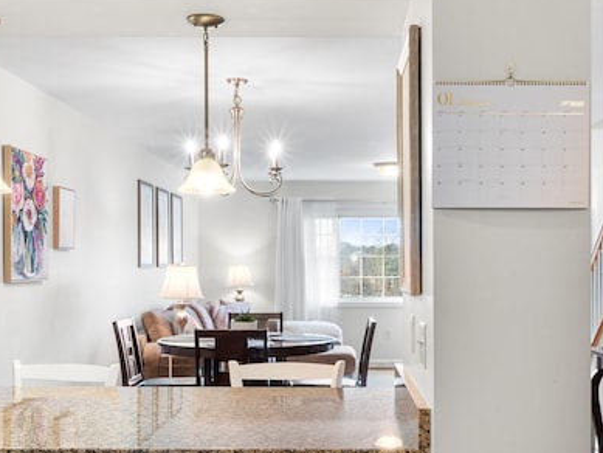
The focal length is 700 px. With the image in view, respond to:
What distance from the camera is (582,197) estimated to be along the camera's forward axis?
5.50 ft

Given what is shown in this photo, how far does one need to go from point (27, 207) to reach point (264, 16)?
8.42 feet

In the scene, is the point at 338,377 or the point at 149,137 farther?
the point at 149,137

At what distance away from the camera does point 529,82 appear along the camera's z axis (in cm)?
170

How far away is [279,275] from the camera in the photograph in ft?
30.4

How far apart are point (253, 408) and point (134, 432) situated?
16.5 inches

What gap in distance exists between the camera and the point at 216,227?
949 centimetres

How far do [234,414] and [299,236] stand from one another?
23.6ft

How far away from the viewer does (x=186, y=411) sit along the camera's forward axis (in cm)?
216

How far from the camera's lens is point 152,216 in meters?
7.06

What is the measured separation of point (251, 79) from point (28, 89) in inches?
53.8

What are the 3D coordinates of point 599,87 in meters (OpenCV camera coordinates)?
(1.79, -0.83, 4.11)

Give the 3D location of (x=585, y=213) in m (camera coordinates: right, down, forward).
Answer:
(0.70, -0.03, 1.69)

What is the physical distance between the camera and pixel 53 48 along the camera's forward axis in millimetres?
3706

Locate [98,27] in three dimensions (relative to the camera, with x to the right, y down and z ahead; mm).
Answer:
(-681, -670, 2452)

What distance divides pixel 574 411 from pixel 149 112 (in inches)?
164

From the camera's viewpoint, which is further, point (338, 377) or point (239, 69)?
point (239, 69)

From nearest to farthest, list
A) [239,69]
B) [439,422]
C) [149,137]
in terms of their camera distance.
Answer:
1. [439,422]
2. [239,69]
3. [149,137]

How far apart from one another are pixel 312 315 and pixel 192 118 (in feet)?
14.3

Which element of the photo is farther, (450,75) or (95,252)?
(95,252)

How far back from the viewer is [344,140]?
633 cm

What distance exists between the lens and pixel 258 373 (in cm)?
263

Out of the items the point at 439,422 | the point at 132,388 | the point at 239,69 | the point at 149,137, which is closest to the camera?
the point at 439,422
